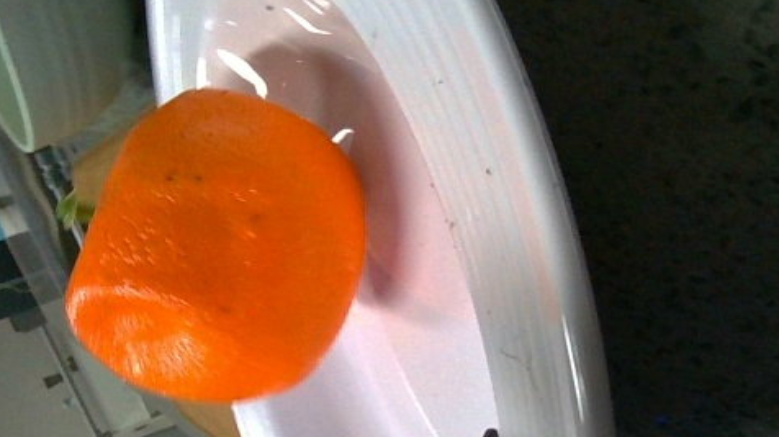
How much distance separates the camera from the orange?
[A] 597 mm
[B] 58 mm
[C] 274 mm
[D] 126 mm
D

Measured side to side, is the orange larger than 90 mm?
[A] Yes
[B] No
B

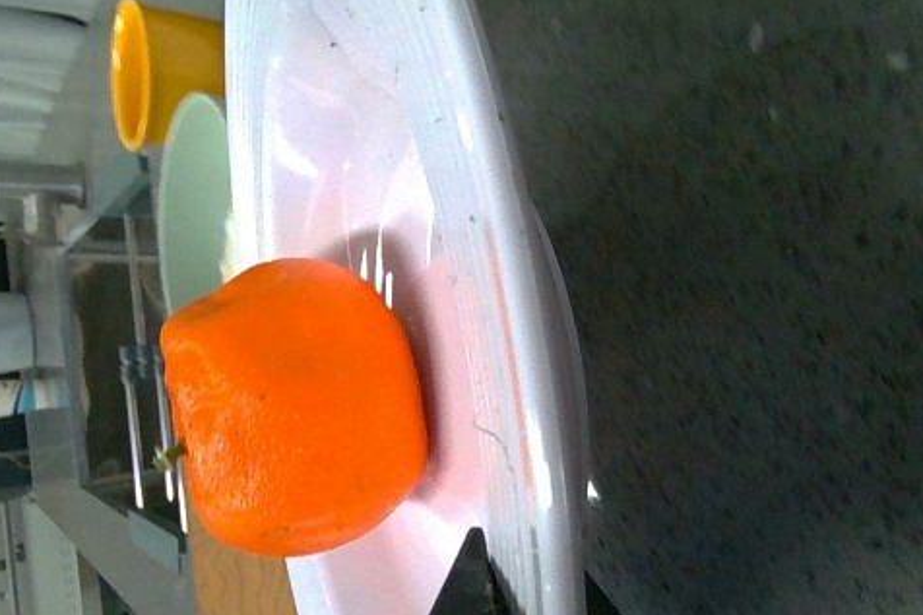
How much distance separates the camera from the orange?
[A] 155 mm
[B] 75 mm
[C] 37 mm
A

